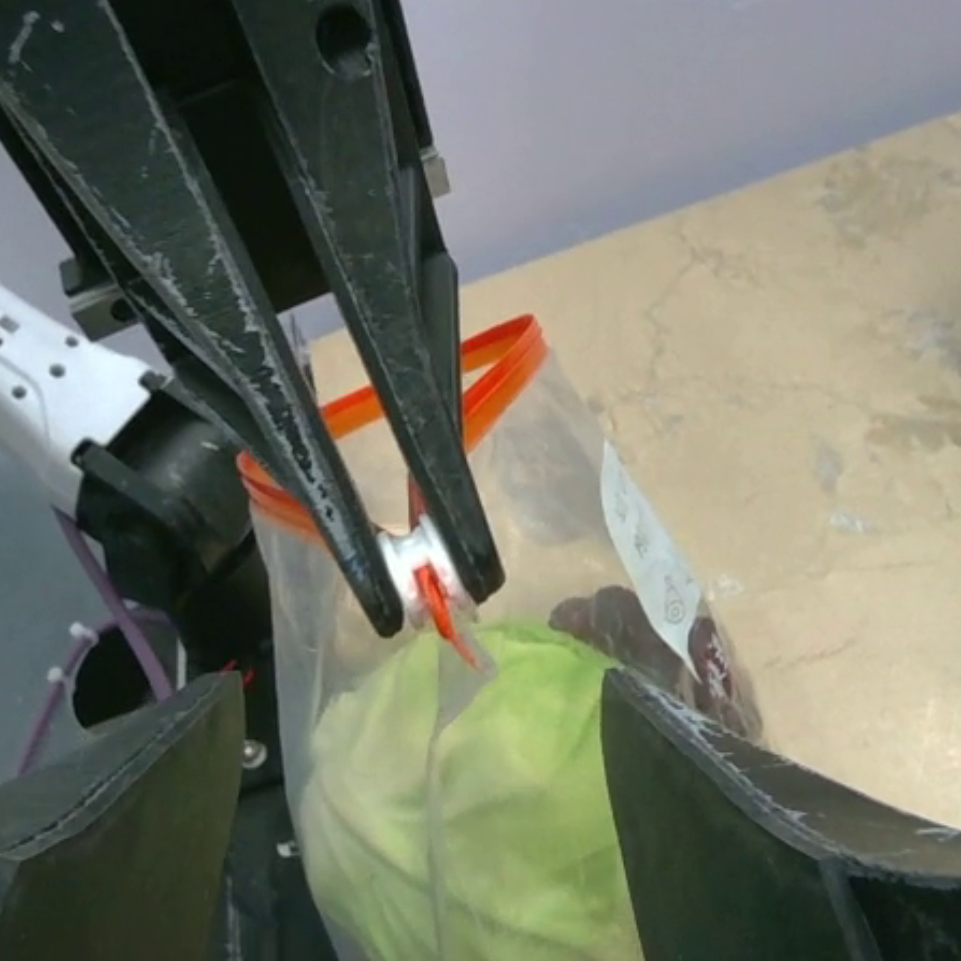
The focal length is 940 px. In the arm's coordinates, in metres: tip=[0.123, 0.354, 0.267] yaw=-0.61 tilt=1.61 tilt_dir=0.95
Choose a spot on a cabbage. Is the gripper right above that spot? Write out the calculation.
Cabbage: pixel (529, 895)
Spot straight below the gripper: (414, 686)
Offset right in the image ≈ 0.003 m
Offset up in the image ≈ 0.001 m
Image right, in the arm's axes = (cos(yaw), sin(yaw)) = (cos(-0.61), sin(-0.61)) = (0.820, -0.573)
Image up, in the arm's axes = (-sin(yaw), cos(yaw)) = (0.573, 0.820)
Move = offset right × image right + offset up × image up = 0.003 × (0.820, -0.573) + 0.001 × (0.573, 0.820) = (0.003, -0.001) m
Target = tip + move = (0.123, 0.354) + (0.003, -0.001) = (0.126, 0.353) m
Distance to move = √(0.003² + (-0.001)²) = 0.003 m
Lined up (within 0.02 m)? 0.003 < 0.02, so yes
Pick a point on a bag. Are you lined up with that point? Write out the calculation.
Bag: pixel (441, 719)
Spot straight below the gripper: (414, 686)
Offset right in the image ≈ -0.011 m, after correcting for the viewing angle (in raw pixels, the point is right of the landing spot)
Offset up in the image ≈ 0.036 m, after correcting for the viewing angle (in raw pixels, the point is below the landing spot)
Image right, in the arm's axes = (cos(yaw), sin(yaw)) = (cos(-0.61), sin(-0.61)) = (0.820, -0.573)
Image up, in the arm's axes = (-sin(yaw), cos(yaw)) = (0.573, 0.820)
Move = offset right × image right + offset up × image up = -0.011 × (0.820, -0.573) + 0.036 × (0.573, 0.820) = (0.012, 0.036) m
Target = tip + move = (0.123, 0.354) + (0.012, 0.036) = (0.135, 0.390) m
Distance to move = √(0.012² + 0.036²) = 0.038 m
Lined up (within 0.02 m)? 0.038 ≥ 0.02, so no
